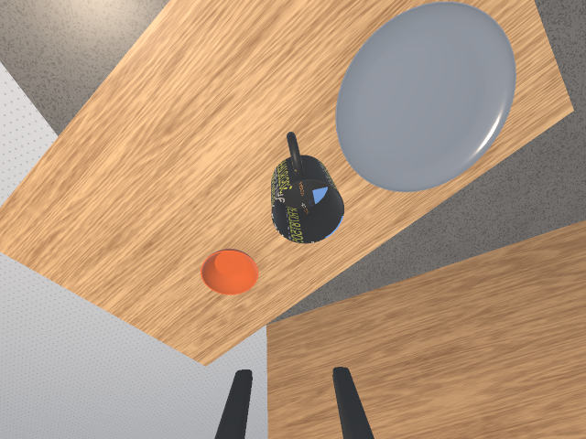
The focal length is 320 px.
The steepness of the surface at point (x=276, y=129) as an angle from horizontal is 0°.
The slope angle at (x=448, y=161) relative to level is 15°.
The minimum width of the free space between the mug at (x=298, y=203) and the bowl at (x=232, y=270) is 7.9 cm.
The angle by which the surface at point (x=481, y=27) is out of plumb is 65°.
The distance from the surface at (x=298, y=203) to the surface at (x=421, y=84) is 20.7 cm.
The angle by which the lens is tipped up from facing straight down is 30°.
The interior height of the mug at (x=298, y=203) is 8.1 cm.
